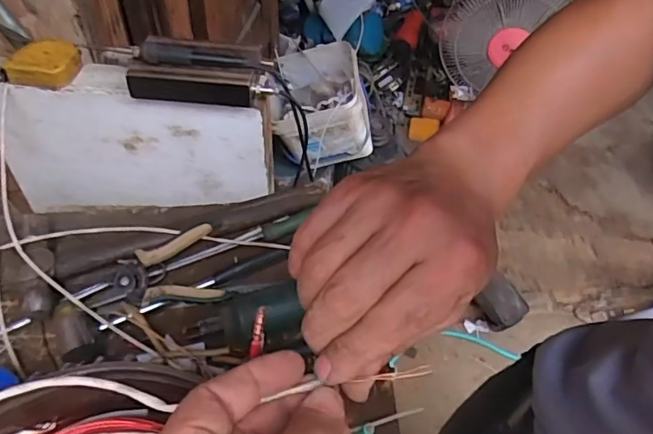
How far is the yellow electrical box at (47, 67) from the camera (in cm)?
64.5
